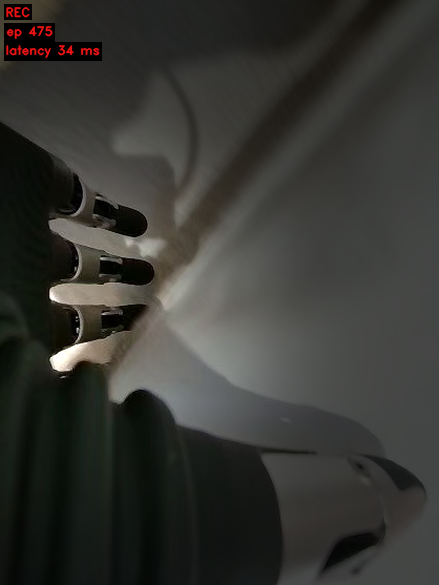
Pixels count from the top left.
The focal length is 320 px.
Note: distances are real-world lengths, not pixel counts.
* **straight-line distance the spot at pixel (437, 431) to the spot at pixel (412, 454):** 0.013 m.
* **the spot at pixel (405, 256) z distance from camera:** 0.121 m.
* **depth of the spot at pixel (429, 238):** 0.120 m.
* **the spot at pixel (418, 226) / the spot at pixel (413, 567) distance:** 0.134 m.
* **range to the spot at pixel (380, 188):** 0.123 m.
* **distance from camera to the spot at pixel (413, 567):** 0.126 m.
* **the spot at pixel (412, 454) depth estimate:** 0.124 m.
